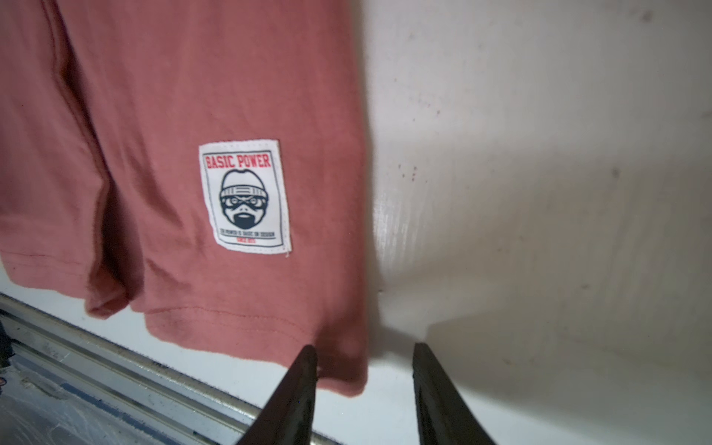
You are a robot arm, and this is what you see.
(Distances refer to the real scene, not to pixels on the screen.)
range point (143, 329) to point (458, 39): 224 mm
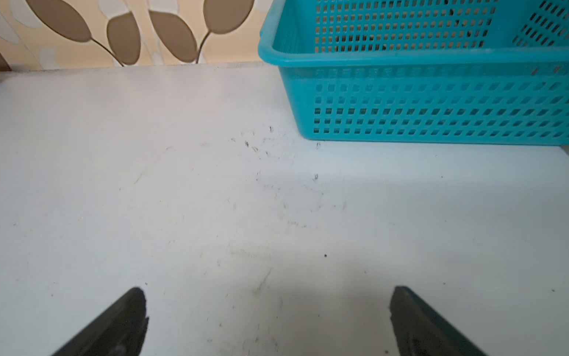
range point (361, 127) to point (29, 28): 641 mm
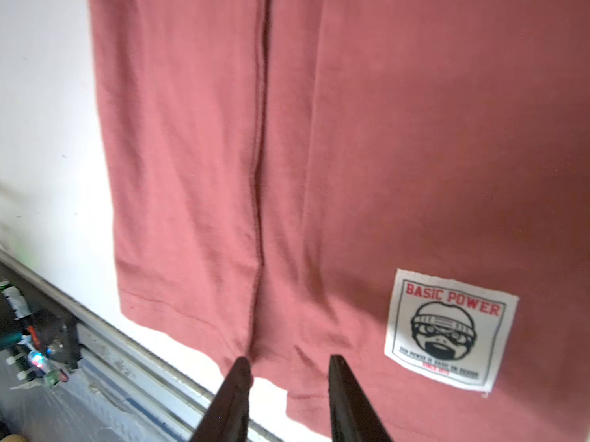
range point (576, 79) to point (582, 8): 16 mm
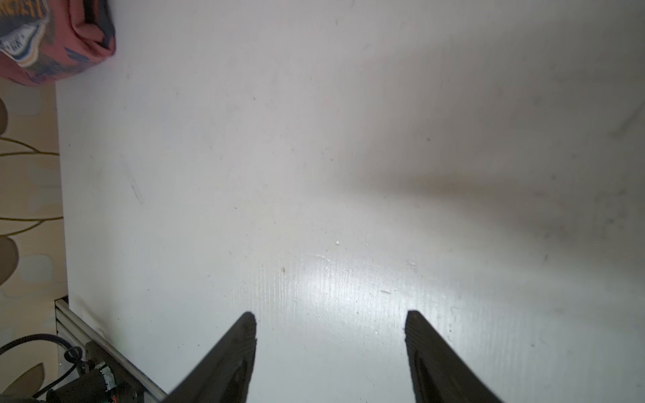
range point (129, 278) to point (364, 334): 392 mm
